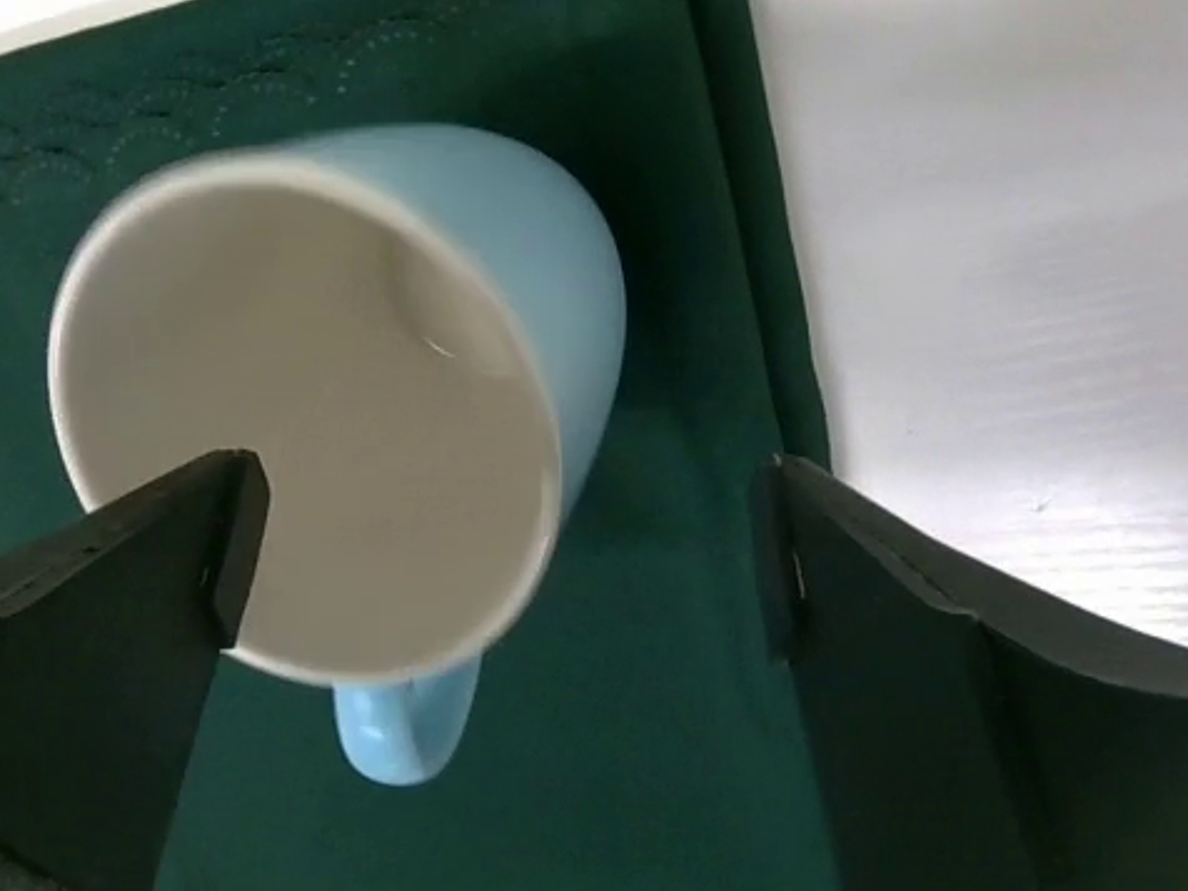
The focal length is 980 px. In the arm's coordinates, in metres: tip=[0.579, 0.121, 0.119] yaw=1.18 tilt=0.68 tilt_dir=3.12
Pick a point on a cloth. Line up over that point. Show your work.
Cloth: pixel (627, 804)
Where the gripper would land: (622, 346)
Offset right in the picture ≈ 0.004 m
Offset up in the picture ≈ -0.129 m
Picture right, in the arm's axes = (cos(yaw), sin(yaw)) = (cos(1.18), sin(1.18)) = (0.381, 0.925)
Picture up, in the arm's axes = (-sin(yaw), cos(yaw)) = (-0.925, 0.381)
Move = offset right × picture right + offset up × picture up = 0.004 × (0.381, 0.925) + (-0.129) × (-0.925, 0.381) = (0.121, -0.045) m
New position = tip + move = (0.579, 0.121) + (0.121, -0.045) = (0.700, 0.076) m
Length of the move = √(0.121² + (-0.045)²) = 0.129 m
Lined up before moving (within 0.02 m)? 0.129 ≥ 0.02, so no
